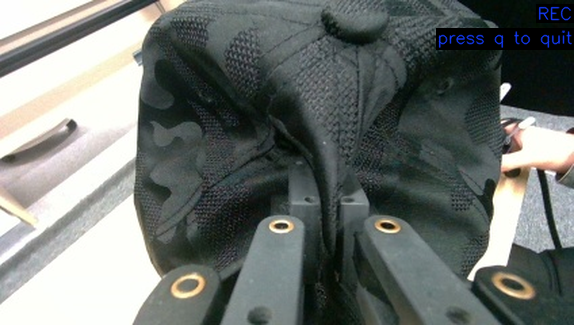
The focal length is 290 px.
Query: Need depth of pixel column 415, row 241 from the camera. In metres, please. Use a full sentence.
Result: Pixel column 415, row 241 has a depth from the camera of 0.07 m.
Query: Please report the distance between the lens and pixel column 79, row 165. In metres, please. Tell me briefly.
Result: The scene depth at pixel column 79, row 165 is 1.50 m.
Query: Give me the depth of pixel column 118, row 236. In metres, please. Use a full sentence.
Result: The camera sees pixel column 118, row 236 at a depth of 0.52 m.
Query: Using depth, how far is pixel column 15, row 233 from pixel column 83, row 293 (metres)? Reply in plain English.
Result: Straight-line distance, pixel column 15, row 233 to pixel column 83, row 293: 1.13 m.
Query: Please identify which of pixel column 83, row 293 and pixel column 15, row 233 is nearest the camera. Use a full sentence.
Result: Comparing pixel column 83, row 293 with pixel column 15, row 233, the nearer to the camera is pixel column 83, row 293.
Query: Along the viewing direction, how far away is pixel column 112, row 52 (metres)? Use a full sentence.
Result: In camera coordinates, pixel column 112, row 52 has a depth of 1.34 m.
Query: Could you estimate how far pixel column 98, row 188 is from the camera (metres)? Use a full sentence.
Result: The estimated depth of pixel column 98, row 188 from the camera is 1.39 m.
